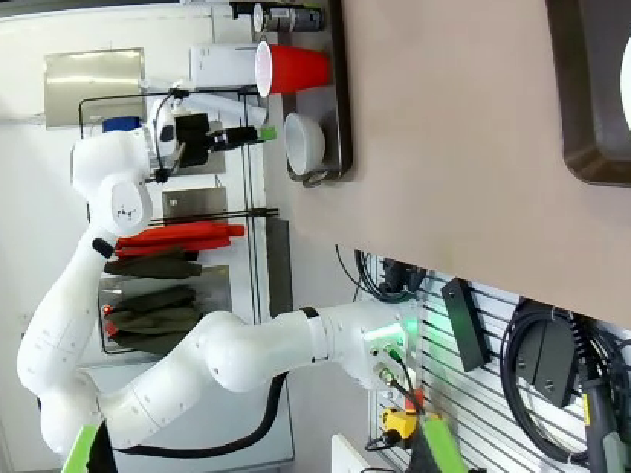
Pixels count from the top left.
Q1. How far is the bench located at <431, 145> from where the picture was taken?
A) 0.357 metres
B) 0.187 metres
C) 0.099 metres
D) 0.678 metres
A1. D

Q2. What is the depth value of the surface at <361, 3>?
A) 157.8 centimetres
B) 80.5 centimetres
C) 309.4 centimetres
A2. B

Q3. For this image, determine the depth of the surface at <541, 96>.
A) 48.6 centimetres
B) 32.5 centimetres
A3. A

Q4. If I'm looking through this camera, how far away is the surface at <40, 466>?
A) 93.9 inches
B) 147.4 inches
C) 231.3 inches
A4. B

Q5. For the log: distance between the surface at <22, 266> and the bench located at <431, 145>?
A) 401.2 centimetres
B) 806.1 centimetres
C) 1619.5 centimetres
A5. A

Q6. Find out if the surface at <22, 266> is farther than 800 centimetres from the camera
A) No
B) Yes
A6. A

